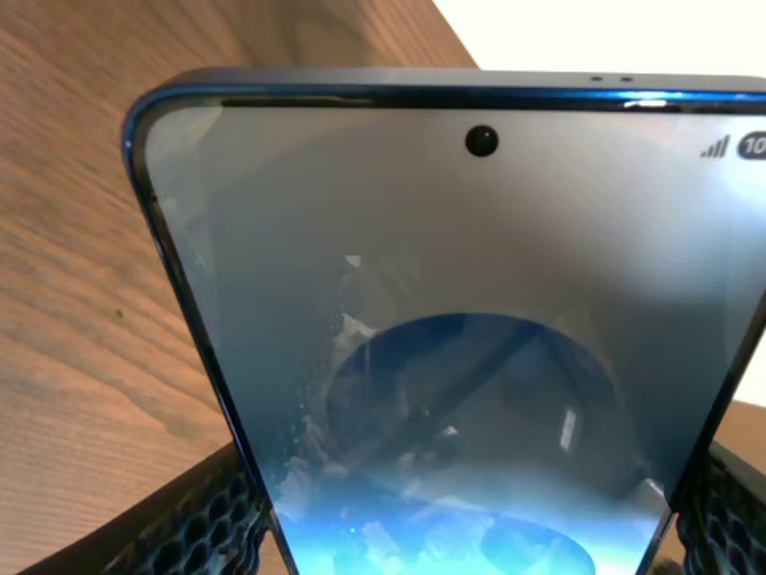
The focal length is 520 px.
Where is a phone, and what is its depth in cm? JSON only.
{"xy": [479, 253], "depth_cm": 6.4}
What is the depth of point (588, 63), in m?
0.392
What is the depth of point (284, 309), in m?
0.069
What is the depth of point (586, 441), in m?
0.081
